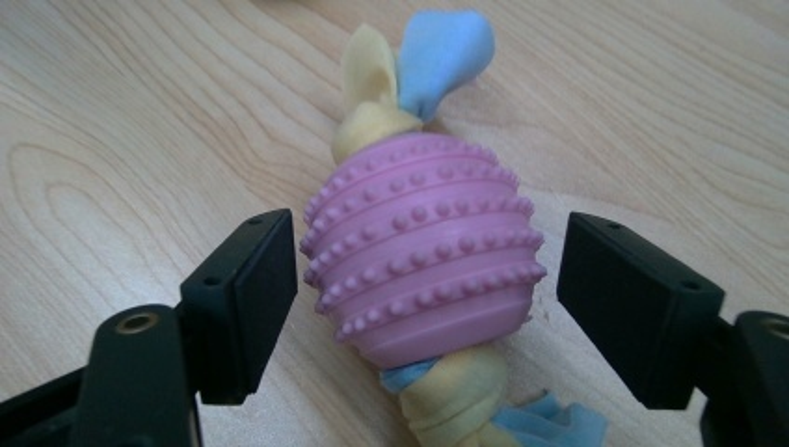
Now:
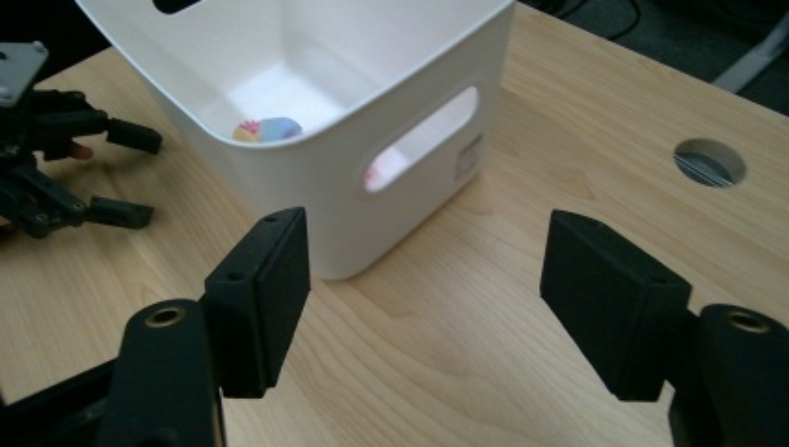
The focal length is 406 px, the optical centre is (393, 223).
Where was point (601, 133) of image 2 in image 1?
out of view
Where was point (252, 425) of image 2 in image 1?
[146, 230]
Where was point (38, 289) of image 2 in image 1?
out of view
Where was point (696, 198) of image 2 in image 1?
out of view
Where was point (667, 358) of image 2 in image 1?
on the gripper
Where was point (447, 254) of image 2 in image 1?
out of view
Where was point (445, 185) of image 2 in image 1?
out of view
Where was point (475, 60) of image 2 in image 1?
out of view
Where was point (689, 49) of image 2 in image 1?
out of view
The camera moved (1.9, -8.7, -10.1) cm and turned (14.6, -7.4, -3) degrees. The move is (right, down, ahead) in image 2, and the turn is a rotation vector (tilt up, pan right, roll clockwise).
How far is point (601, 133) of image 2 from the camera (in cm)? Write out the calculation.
Match in image 1: out of view, so can't triangulate
Estimated depth ≈ 33.6 cm
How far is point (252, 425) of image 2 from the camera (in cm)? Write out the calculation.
Match in image 1: (146, 230)
Lens distortion: small
Without the rotation = (146, 230) rotated by (-14.6, 7.4, 3) degrees = (204, 321)
Parallax in y = 321 - 425 = -104 px
Pixels from centre = 321 - 223 = 98 px
Depth = (focal length · move down - pixels from centre · move ahead) / parallax = (406 · (-8.7) - 98 · (-10.1)) / (-104) = (-3532.2 - (-989.8)) / (-104) = -2542.4 / (-104) = 24.4 cm
